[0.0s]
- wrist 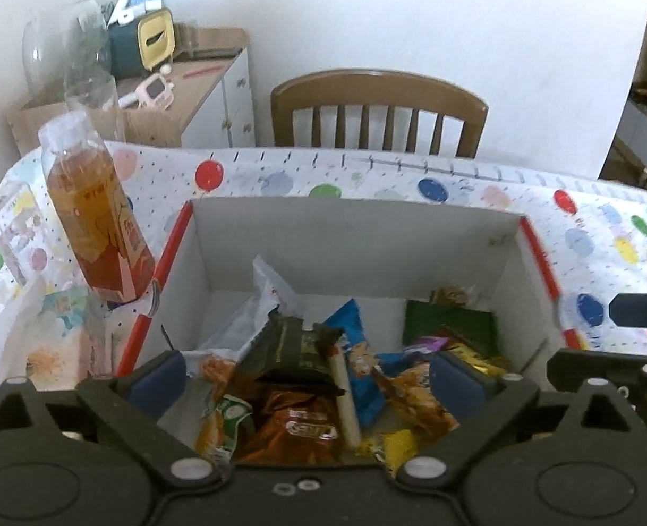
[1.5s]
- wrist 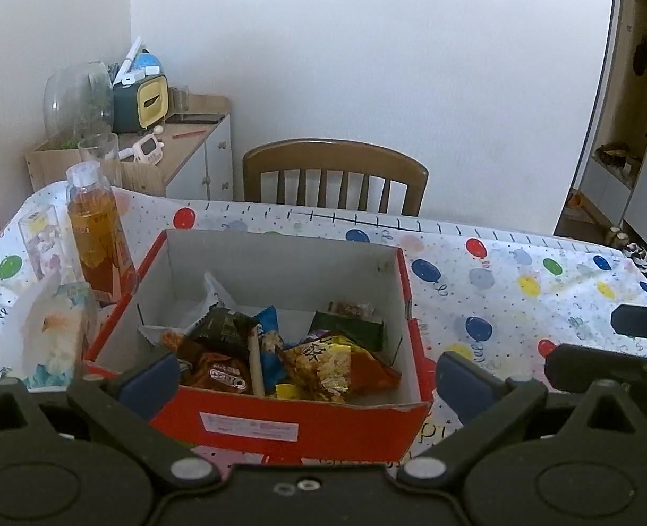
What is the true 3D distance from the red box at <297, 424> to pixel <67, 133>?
771 millimeters
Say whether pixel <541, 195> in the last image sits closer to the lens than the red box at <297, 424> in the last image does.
no
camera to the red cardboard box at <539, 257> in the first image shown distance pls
265 millimeters
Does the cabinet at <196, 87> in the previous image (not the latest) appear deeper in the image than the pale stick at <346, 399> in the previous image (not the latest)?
yes
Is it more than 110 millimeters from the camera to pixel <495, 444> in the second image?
no
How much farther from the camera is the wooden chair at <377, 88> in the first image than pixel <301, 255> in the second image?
296 millimeters
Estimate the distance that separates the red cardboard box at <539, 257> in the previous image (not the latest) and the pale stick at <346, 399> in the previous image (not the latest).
176 millimeters
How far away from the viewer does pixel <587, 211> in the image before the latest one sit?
479 millimeters
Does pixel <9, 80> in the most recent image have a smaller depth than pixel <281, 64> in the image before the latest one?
yes
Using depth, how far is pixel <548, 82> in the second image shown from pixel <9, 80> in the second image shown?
1519 millimeters
